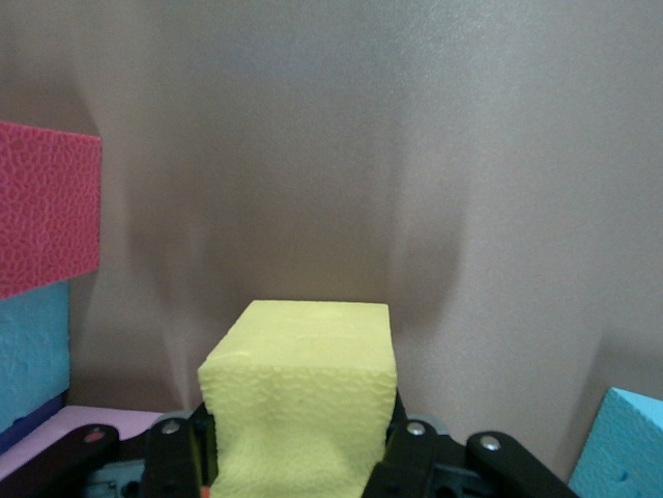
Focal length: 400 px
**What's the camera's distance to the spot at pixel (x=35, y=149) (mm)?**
About 141 mm.

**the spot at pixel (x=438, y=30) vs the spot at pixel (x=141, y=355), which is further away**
the spot at pixel (x=141, y=355)

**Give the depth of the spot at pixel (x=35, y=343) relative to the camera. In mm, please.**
I'd say 170 mm.

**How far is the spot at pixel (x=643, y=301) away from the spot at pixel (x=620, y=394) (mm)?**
roughly 40 mm

